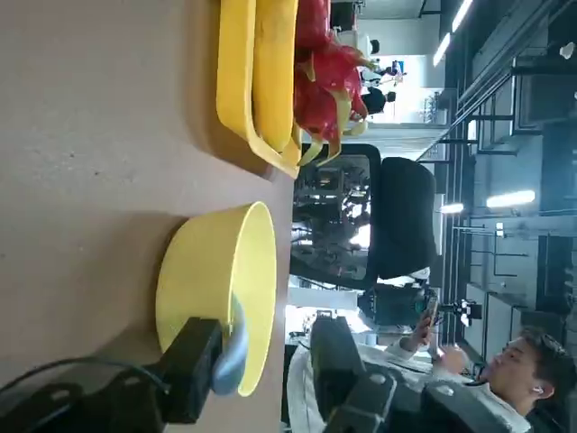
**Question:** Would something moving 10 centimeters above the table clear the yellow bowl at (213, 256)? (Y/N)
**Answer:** Y

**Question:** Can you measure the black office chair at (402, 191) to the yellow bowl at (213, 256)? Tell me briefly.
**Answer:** About 109.7 centimeters.

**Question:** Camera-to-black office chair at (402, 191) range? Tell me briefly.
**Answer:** About 118.5 centimeters.

